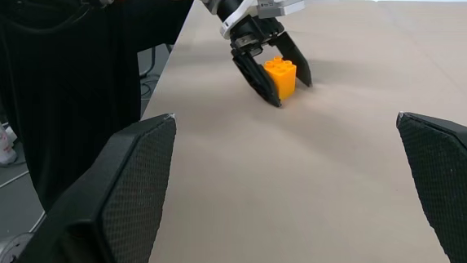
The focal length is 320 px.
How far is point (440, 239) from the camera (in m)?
0.080
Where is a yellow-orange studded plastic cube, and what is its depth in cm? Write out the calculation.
Pixel: (281, 70)
Edge pixels: (275, 57), (293, 93)
Span in the image = √((293 − 275)² + (93 − 57)²) = 40 px
True span ≈ 4.6 cm
Distance = focal length × true span ÷ span in the image = 320 × 4.6 ÷ 40 = 36.8 cm
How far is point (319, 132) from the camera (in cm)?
31.8
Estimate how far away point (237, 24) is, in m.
0.353
